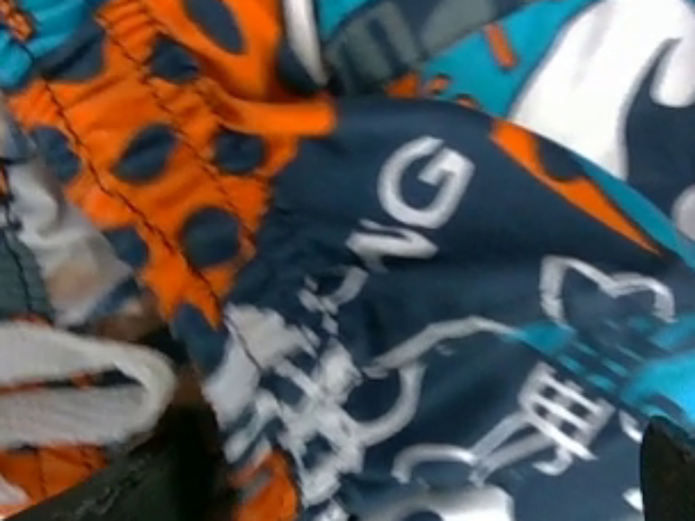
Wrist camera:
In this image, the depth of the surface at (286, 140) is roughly 14.7 centimeters.
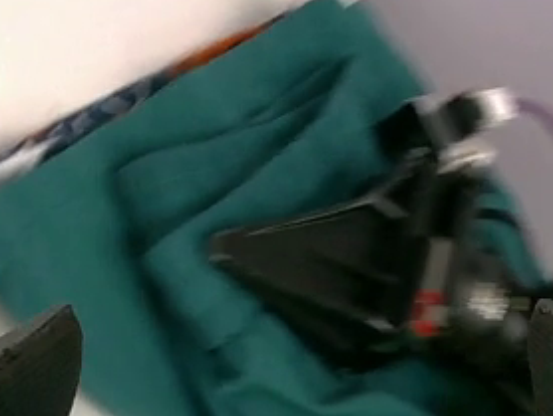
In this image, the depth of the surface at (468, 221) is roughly 35.4 centimeters.
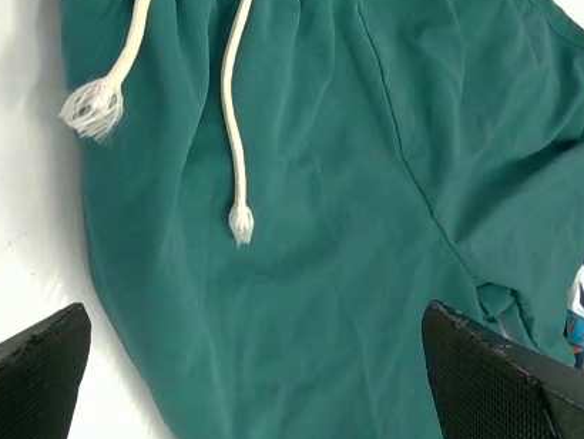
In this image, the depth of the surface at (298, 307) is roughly 29.2 centimeters.
